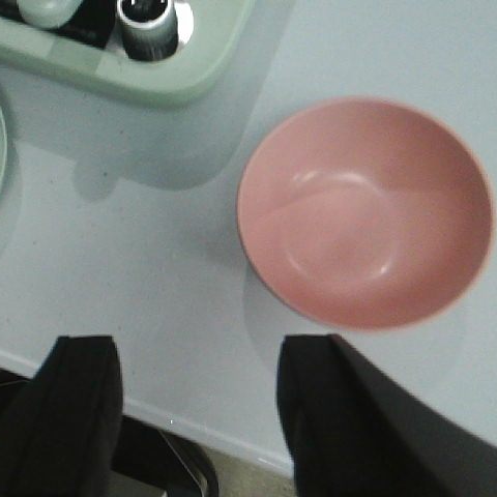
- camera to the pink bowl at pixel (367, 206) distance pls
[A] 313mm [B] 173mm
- [A] 313mm
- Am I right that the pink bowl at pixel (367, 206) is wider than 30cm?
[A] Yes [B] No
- [B] No
